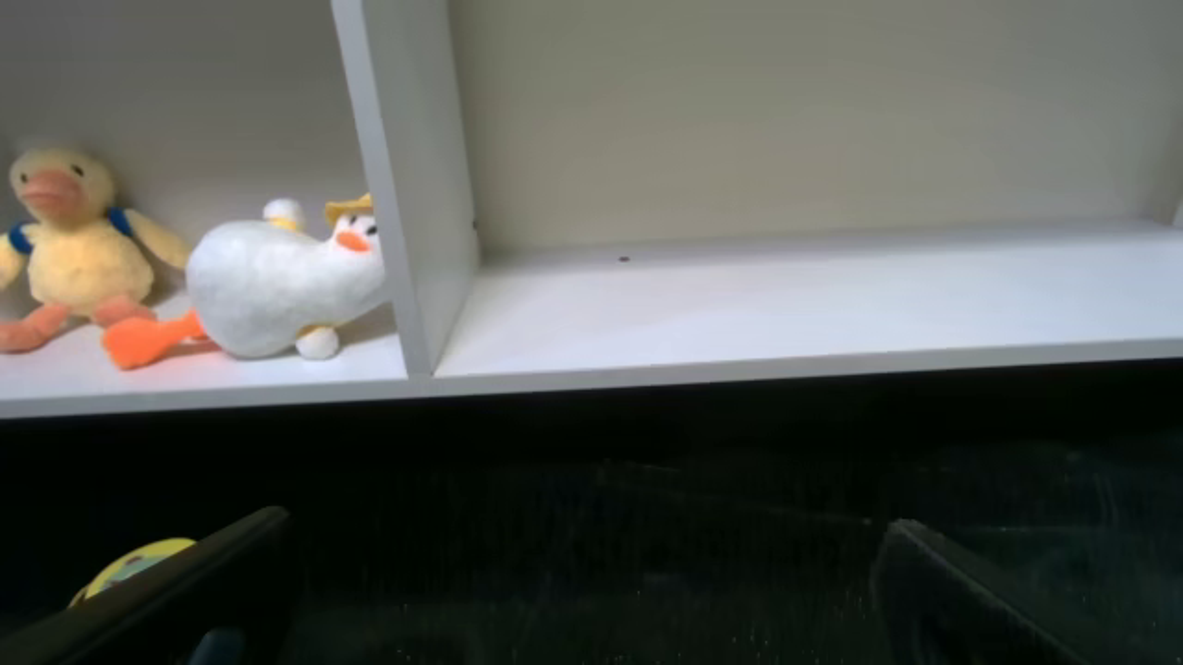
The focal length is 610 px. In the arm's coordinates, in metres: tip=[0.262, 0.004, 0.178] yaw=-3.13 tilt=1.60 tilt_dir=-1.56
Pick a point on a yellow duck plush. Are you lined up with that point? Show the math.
Yellow duck plush: at (76, 246)
Going straight down, the gripper lands: below the image
Offset right in the image: about -0.333 m
Offset up in the image: about 0.284 m
Image right, in the arm's axes = (cos(yaw), sin(yaw)) = (cos(-3.13), sin(-3.13)) = (-1.000, -0.012)
Image up, in the arm's axes = (-sin(yaw), cos(yaw)) = (0.012, -1.000)
Move = offset right * image right + offset up * image up = -0.333 * (-1.000, -0.012) + 0.284 * (0.012, -1.000) = (0.336, -0.280) m
Target = tip + move = (0.262, 0.004) + (0.336, -0.280) = (0.598, -0.276) m
Distance to move = sqrt(0.336^2 + (-0.280)^2) = 0.437 m
Lined up (within 0.02 m)? 0.437 >= 0.02, so no
